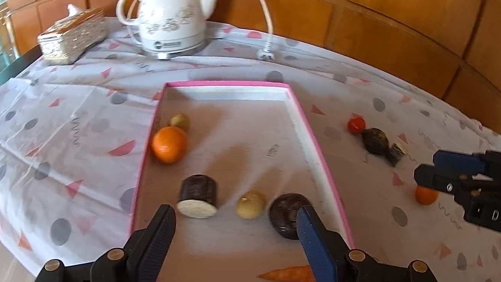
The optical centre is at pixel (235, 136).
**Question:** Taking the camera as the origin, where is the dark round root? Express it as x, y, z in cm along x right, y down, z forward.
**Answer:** 4.6, 6.0, 19.5

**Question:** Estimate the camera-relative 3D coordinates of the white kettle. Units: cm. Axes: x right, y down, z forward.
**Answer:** -12.2, -25.6, 37.8

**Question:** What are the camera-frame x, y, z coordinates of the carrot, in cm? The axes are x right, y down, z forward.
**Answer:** 4.5, 10.6, 16.7

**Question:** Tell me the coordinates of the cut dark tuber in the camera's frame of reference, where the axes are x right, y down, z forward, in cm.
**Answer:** -3.0, 4.1, 18.9

